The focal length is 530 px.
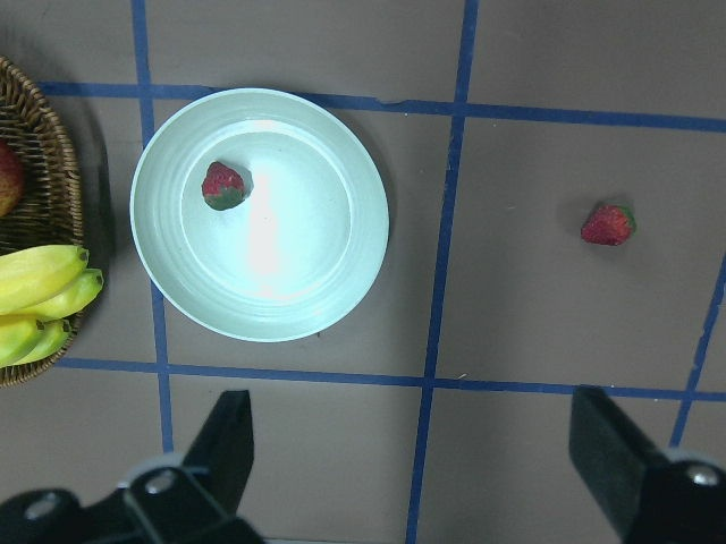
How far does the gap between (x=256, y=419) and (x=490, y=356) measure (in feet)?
0.729

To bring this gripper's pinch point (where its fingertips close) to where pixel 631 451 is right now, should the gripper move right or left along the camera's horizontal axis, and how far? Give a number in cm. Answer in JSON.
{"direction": "right", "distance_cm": 4.2}

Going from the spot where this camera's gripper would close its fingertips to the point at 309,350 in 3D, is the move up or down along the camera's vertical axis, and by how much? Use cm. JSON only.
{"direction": "down", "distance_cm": 3.2}

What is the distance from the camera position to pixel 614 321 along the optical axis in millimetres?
460

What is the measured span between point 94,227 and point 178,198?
8.0 cm

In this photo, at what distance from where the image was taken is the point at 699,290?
451 millimetres

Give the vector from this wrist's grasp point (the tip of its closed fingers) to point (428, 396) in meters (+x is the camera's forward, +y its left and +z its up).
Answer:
(0.325, -0.040, -0.076)

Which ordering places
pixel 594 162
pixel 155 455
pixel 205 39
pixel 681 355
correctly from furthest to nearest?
pixel 155 455
pixel 681 355
pixel 594 162
pixel 205 39

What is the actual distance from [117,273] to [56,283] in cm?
9.5

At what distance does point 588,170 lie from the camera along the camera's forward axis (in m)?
0.419

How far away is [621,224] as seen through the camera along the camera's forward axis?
15.83 inches

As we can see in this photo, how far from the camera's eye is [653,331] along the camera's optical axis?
463 millimetres

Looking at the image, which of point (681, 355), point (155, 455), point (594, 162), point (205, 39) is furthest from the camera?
point (155, 455)

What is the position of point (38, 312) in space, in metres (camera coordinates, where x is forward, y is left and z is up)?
(0.377, 0.238, -0.030)

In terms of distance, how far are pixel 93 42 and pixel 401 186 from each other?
252 mm

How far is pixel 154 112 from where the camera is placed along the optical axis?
0.405m

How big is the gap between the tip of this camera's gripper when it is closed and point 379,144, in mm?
288

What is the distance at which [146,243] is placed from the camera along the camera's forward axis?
0.413 metres

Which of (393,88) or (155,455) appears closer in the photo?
(393,88)

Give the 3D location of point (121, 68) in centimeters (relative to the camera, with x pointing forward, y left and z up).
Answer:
(39.5, 18.7, 15.1)

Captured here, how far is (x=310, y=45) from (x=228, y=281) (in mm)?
196

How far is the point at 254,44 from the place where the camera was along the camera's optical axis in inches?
15.34

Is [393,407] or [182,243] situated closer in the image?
[182,243]

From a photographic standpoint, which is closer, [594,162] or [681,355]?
[594,162]

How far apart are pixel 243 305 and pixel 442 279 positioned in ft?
0.552

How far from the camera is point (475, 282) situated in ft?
1.472

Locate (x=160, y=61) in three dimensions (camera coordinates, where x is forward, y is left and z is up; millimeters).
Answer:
(393, 157, 155)
